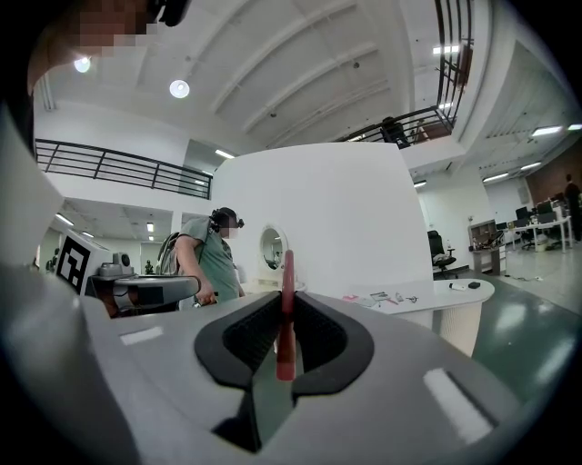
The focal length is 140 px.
Work out whether the spot at <277, 183> or the spot at <393, 156> is the more distant one.

The spot at <277, 183>

Work out whether the spot at <250, 117> or the spot at <318, 248> is the more distant one.

The spot at <250, 117>

Work out whether the spot at <367, 123> or the spot at <289, 243> is the more distant one.

The spot at <367, 123>

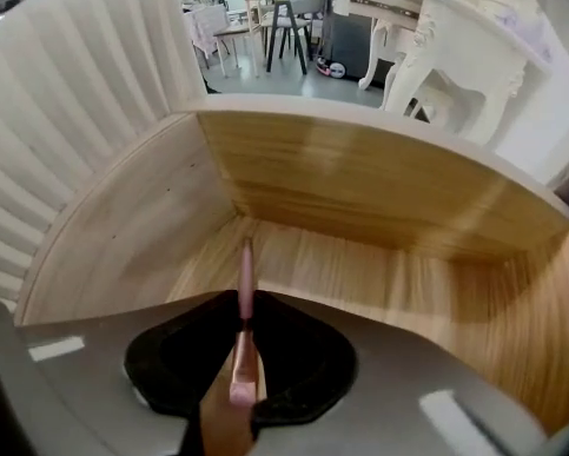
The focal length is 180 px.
Work out whether the spot at <211, 306> or the spot at <349, 88> is the more distant one.

The spot at <349, 88>

Work out whether the spot at <312, 310> or the spot at <362, 86> is the more distant one.

The spot at <362, 86>

Work out whether the spot at <238, 298> or the spot at <395, 111> is the more distant one.

The spot at <395, 111>

